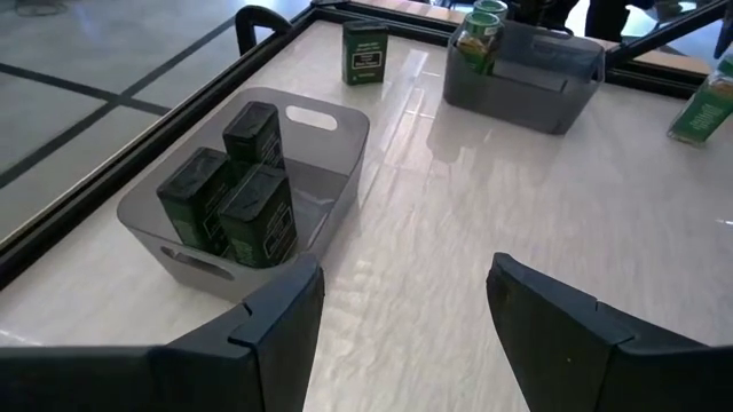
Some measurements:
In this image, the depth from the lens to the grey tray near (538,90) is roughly 46.1 centimeters.
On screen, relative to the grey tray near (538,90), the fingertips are lower.
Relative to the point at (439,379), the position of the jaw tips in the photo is higher.
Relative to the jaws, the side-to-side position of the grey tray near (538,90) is 20.0 centimeters right.
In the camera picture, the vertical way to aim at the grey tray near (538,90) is up.
